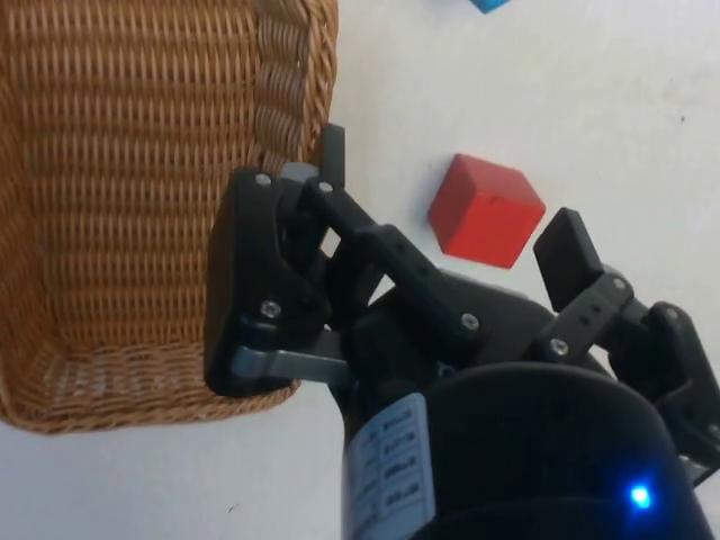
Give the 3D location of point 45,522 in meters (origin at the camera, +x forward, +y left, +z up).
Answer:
(0.599, 0.275, -0.209)

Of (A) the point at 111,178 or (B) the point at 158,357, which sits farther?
(B) the point at 158,357

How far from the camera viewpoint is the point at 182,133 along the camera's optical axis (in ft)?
1.29

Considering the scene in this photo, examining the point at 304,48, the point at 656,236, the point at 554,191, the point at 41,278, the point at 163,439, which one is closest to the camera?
the point at 304,48

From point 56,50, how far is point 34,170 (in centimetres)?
7.4

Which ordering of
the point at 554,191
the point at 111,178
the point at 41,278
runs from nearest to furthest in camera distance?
1. the point at 111,178
2. the point at 41,278
3. the point at 554,191

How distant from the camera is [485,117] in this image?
43.0 cm

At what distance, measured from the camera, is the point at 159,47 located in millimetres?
363

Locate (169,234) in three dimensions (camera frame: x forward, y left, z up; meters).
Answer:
(0.431, 0.121, 0.030)

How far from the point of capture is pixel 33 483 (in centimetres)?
56.7

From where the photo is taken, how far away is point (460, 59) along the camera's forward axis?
0.41 m

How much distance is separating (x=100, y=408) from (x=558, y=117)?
351 millimetres

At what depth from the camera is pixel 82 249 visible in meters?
0.43

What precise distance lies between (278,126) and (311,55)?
5.7cm

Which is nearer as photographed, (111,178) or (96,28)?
(96,28)

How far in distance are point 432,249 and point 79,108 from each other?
0.24 meters

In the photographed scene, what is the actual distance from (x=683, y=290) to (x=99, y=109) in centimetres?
44.3

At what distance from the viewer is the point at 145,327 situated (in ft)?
1.55

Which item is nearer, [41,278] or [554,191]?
[41,278]

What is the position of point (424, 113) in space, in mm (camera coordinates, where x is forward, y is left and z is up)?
(422, -38, 104)

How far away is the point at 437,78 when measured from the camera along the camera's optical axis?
410 millimetres

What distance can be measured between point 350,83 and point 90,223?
178 mm

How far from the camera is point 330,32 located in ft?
1.07
